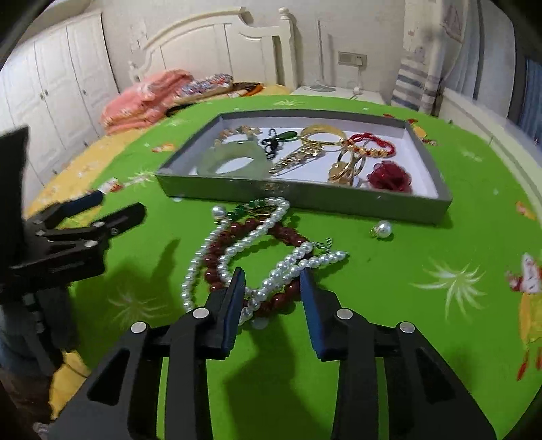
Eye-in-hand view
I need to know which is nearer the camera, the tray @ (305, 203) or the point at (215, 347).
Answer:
The point at (215, 347)
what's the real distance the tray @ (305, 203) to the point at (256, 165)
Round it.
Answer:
7 centimetres
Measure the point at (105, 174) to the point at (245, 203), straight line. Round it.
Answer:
34 centimetres
